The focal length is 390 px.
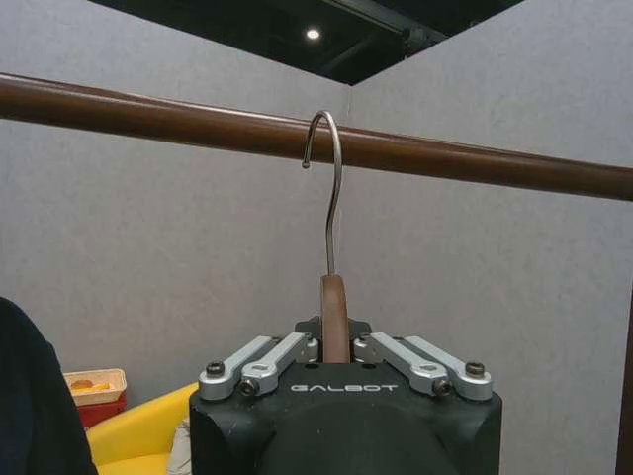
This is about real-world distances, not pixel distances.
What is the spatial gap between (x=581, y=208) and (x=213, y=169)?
1.100m

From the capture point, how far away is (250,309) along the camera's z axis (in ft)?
4.884

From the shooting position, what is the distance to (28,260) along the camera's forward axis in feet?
3.834

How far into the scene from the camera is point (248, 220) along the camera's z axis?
4.794 ft

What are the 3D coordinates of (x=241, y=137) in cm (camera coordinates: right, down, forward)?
(-4.2, -6.1, 23.0)

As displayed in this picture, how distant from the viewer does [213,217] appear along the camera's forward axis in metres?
1.402

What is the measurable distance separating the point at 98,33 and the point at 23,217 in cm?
61.4

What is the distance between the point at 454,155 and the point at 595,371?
0.768 m

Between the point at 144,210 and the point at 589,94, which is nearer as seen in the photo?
the point at 589,94

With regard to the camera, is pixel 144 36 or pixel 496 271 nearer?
pixel 496 271

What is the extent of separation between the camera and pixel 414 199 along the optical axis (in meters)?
1.222

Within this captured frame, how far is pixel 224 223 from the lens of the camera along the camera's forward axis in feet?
4.660

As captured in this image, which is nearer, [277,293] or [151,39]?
[151,39]

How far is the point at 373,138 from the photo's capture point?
239 mm

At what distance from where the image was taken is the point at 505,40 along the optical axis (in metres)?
1.000

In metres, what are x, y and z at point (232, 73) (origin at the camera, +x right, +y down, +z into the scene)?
(-0.287, -0.602, 1.392)

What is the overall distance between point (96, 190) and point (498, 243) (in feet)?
3.939
